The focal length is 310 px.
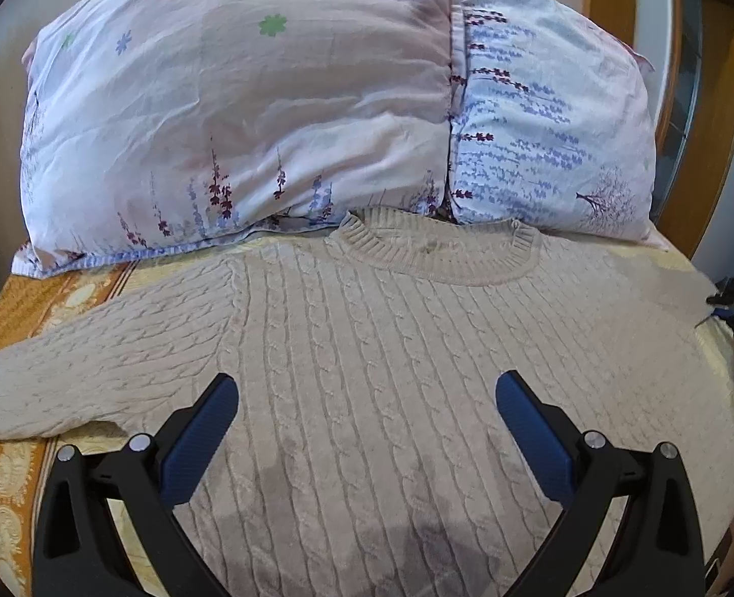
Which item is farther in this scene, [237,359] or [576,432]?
[237,359]

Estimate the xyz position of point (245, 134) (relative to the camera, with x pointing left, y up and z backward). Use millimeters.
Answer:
(103, 138, -222)

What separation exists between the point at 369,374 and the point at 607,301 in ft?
0.826

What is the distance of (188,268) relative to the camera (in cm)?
23.8

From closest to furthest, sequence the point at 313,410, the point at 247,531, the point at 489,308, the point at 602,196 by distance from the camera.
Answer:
the point at 247,531 → the point at 313,410 → the point at 489,308 → the point at 602,196

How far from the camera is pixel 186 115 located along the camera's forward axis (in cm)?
18.5

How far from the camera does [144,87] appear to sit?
0.157 meters

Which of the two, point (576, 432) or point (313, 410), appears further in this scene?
point (313, 410)

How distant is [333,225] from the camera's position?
0.961 ft

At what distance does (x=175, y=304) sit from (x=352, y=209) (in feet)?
0.583

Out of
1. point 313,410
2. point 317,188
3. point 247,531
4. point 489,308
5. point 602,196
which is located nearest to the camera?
point 247,531

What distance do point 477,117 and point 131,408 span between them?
1.281ft

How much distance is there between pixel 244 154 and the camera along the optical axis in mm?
234

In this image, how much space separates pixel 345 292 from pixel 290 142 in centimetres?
14.1

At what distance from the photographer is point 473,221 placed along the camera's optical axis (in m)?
0.313

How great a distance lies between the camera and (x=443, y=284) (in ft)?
0.818

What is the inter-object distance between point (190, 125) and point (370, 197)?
174 millimetres

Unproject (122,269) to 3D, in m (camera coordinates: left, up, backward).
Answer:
(0.257, 0.028, -0.252)

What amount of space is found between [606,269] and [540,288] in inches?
5.01

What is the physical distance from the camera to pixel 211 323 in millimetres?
199

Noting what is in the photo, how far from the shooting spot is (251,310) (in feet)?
0.689

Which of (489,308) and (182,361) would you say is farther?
(489,308)

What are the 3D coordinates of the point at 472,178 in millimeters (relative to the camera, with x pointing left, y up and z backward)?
(-112, 126, -299)
